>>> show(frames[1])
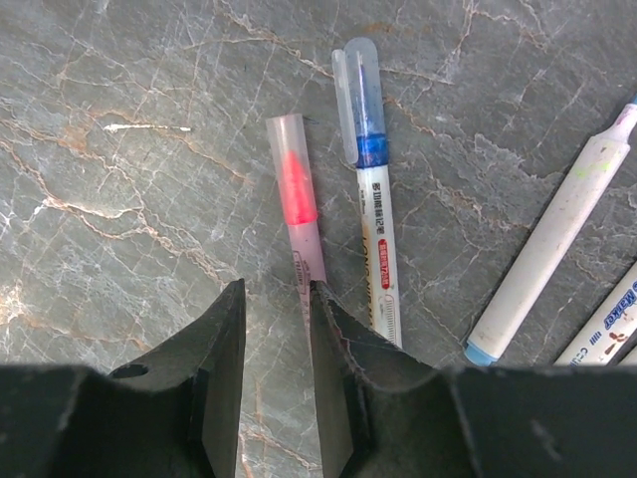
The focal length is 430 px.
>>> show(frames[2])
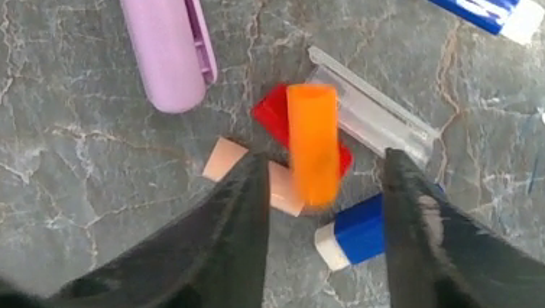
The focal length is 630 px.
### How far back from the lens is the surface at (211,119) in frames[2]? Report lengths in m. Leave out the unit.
0.185

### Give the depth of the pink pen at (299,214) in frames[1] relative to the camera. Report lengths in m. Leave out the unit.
0.156

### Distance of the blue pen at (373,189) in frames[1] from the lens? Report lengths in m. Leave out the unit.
0.153

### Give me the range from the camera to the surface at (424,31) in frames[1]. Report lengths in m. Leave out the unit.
0.153

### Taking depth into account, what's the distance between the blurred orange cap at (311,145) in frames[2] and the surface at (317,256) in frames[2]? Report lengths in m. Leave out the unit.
0.057

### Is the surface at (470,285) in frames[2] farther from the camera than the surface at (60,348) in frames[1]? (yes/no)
no

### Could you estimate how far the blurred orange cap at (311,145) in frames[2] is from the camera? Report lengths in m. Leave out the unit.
0.155

